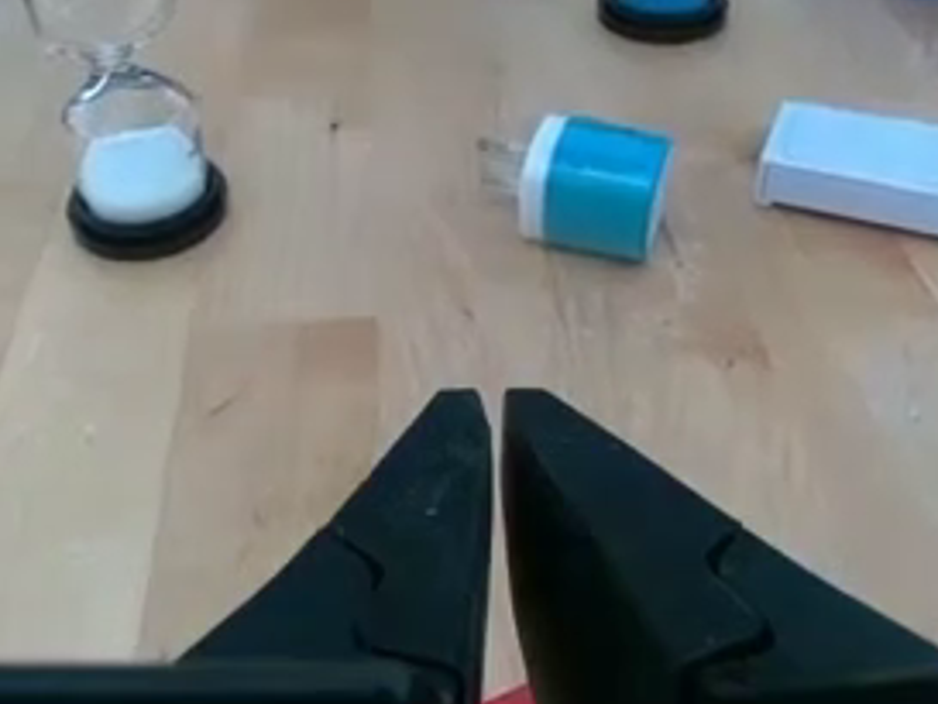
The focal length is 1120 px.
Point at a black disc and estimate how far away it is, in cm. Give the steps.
Location: (640, 25)
Edges: (599, 6), (726, 6)
Apparent size = 726 - 599 = 127 px
True size ≈ 4.4 cm
Depth = focal length × true size / apparent size = 1120 × 4.4 / 127 = 38.8 cm
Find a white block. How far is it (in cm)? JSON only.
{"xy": [888, 169], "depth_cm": 29.3}
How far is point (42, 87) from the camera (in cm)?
38.8
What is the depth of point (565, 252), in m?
0.299
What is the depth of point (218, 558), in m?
0.228
